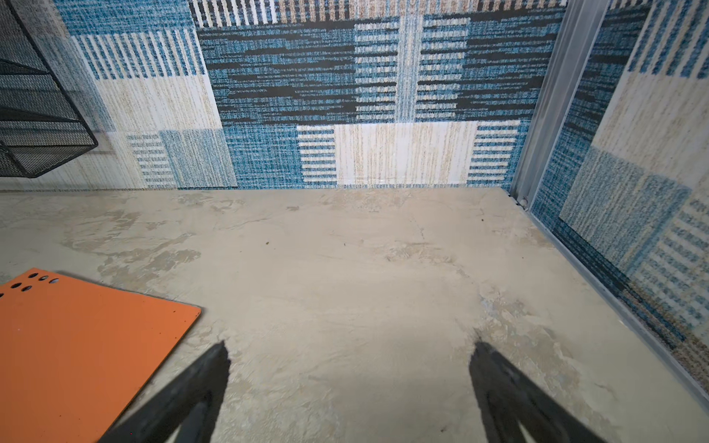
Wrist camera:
<question>If I'm looking through this camera, how far away is the spot at <433, 271>?</question>
<answer>29.8 cm.</answer>
<question>If I'm looking through this camera, how far away is the spot at <347, 386>?</question>
<answer>20.0 cm.</answer>
<question>If I'm looking through this camera, how far away is the spot at <472, 243>?</question>
<answer>33.6 cm.</answer>
<question>If I'm looking through this camera, how far away is the spot at <151, 71>?</question>
<answer>42.9 cm.</answer>
<question>If I'm looking through this camera, how far away is the spot at <425, 208>?</question>
<answer>40.7 cm.</answer>
